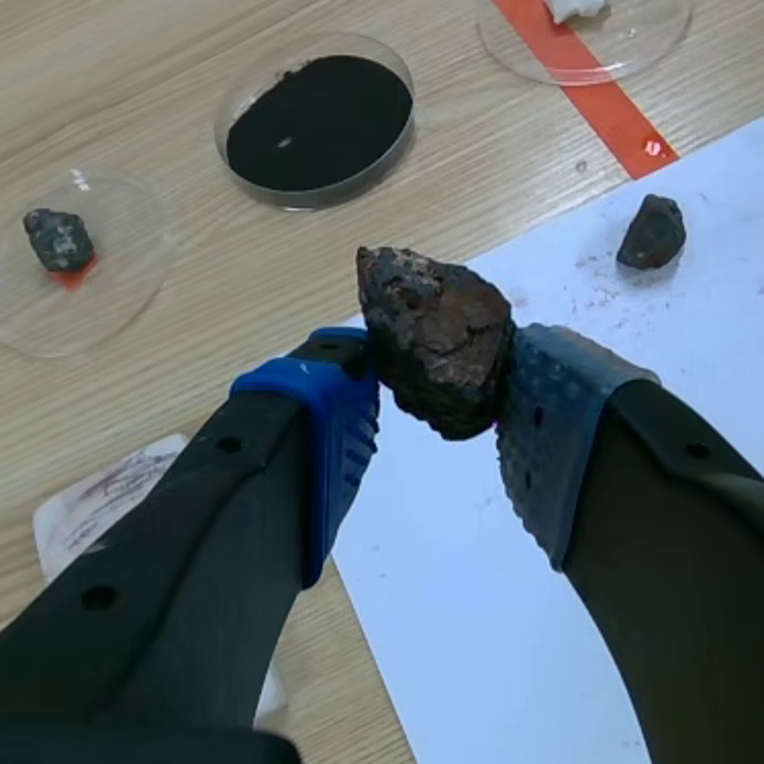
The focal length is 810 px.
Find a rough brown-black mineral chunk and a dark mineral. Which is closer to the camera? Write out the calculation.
Rough brown-black mineral chunk: at (438, 323), depth ≈ 14.0 cm
Dark mineral: at (58, 235), depth ≈ 33.4 cm
Comparison: 14.0 < 33.4
Closer to the camera: rough brown-black mineral chunk
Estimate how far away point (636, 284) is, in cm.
29.0
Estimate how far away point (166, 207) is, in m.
0.35
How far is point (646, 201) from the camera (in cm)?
28.4
